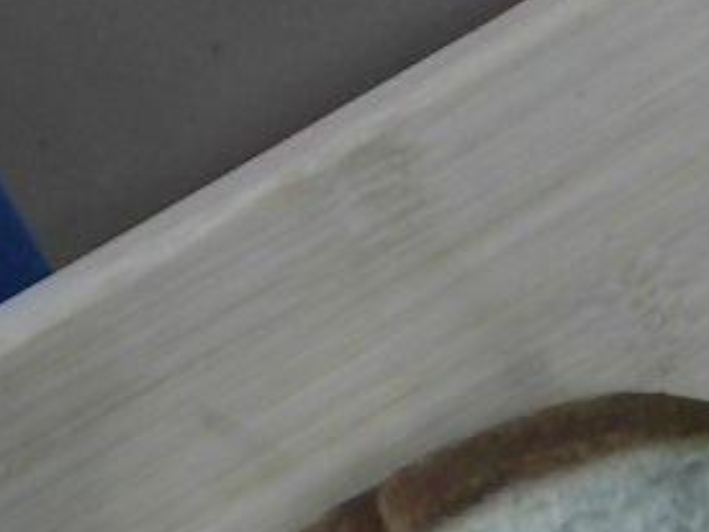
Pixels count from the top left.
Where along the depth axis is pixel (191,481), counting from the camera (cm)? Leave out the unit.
15.4
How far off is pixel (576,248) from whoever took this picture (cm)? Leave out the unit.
16.8
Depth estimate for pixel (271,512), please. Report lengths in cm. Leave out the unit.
15.9
